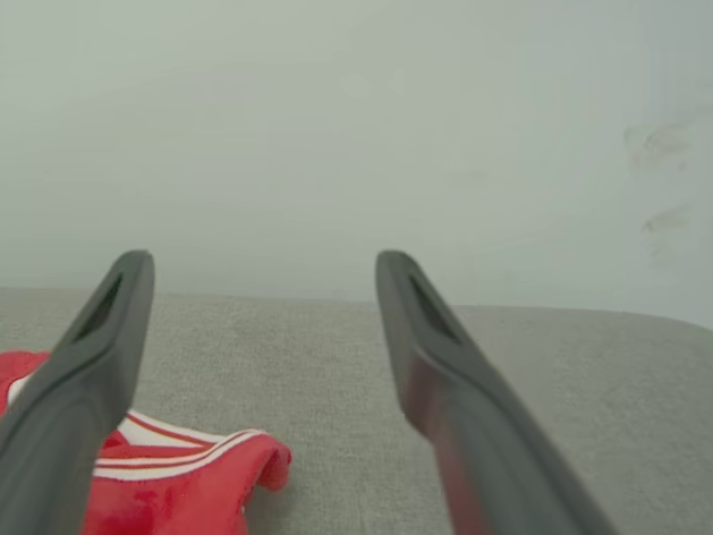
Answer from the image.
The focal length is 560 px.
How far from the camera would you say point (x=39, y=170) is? Its depth is about 59.8 centimetres.
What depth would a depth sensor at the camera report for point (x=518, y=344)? About 44.1 centimetres from the camera.
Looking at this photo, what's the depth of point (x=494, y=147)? It's 62.4 centimetres away.
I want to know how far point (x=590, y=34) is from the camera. 58.2 centimetres from the camera.
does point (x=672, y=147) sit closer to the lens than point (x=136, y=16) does nope
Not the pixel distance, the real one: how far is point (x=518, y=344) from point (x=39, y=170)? Straight line: 54.6 centimetres.
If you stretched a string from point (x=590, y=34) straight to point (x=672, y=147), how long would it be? Approximately 15.5 centimetres.
